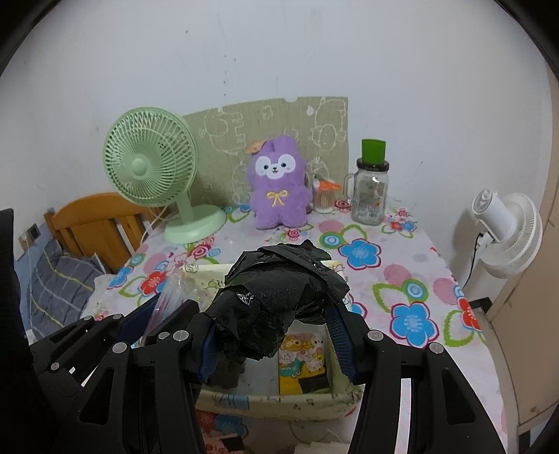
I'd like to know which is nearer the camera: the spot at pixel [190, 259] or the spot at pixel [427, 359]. the spot at pixel [427, 359]
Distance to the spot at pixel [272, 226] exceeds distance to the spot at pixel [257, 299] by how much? 0.391 meters
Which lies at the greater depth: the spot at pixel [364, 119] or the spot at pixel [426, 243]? the spot at pixel [364, 119]
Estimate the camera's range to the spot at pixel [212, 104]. 0.454 meters
